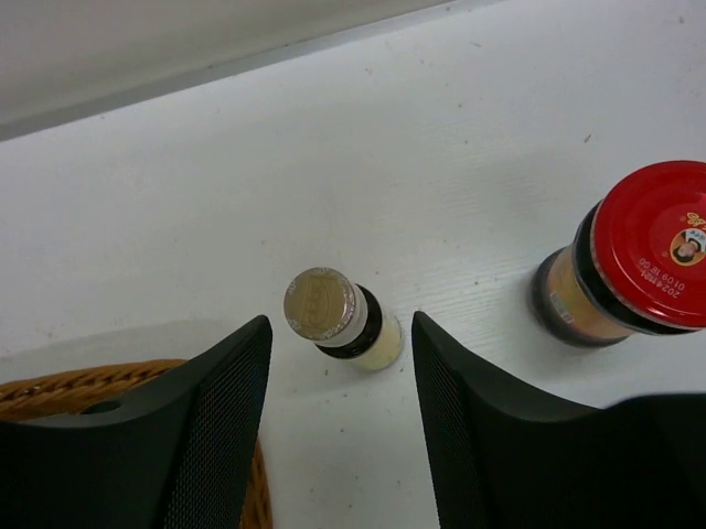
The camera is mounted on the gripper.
sensor-to-small pale-capped bottle located at (x=332, y=314) distance ... 16.0cm.
farther of the surface at (x=558, y=413) and the red-lidded jar located at (x=634, y=259) ... The red-lidded jar located at (x=634, y=259).
the surface at (x=310, y=153) range from camera ... 35.0cm.
the surface at (x=554, y=193) depth from viewpoint ... 30.9cm.
estimated depth of the surface at (x=70, y=120) ... 40.3cm.
spatial distance the small pale-capped bottle located at (x=332, y=314) to the surface at (x=70, y=120) ... 38.8cm.
deeper of the surface at (x=375, y=423) and the surface at (x=316, y=54) ... The surface at (x=316, y=54).
